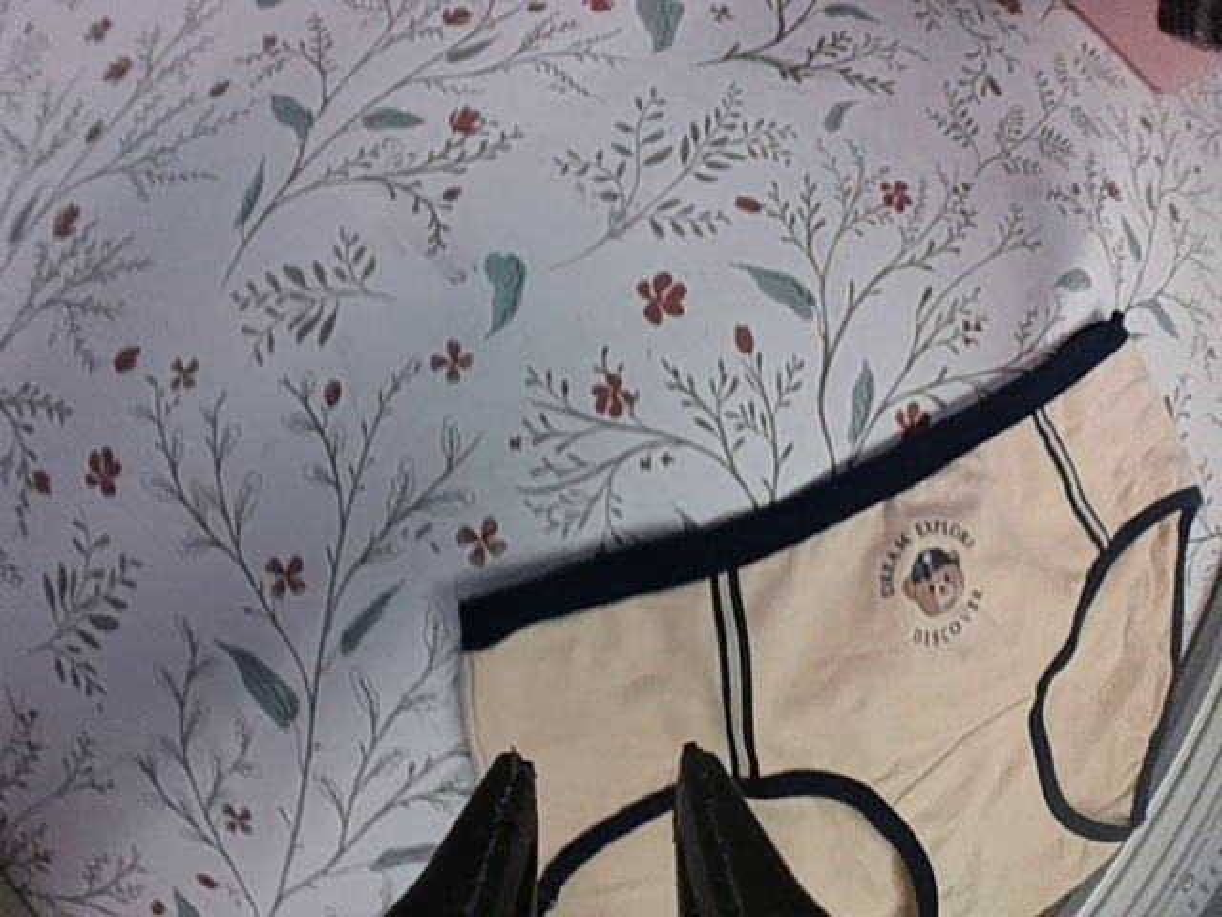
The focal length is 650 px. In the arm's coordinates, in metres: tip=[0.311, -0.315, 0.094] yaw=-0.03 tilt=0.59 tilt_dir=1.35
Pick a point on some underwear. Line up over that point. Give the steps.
Underwear: at (923, 654)
Going straight down, the gripper lands at: (569, 665)
Error right in the picture ≈ 0.117 m
Error up in the picture ≈ -0.004 m
Picture right, in the arm's axes = (cos(yaw), sin(yaw)) = (cos(-0.03), sin(-0.03)) = (1.000, -0.030)
Picture up, in the arm's axes = (-sin(yaw), cos(yaw)) = (0.030, 1.000)
Move = error right × picture right + error up × picture up = 0.117 × (1.000, -0.030) + (-0.004) × (0.030, 1.000) = (0.117, -0.008) m
New position = tip + move = (0.311, -0.315) + (0.117, -0.008) = (0.428, -0.323) m
Length of the move = √(0.117² + (-0.008)²) = 0.117 m
Already lined up (within 0.02 m)? 0.117 ≥ 0.02, so no
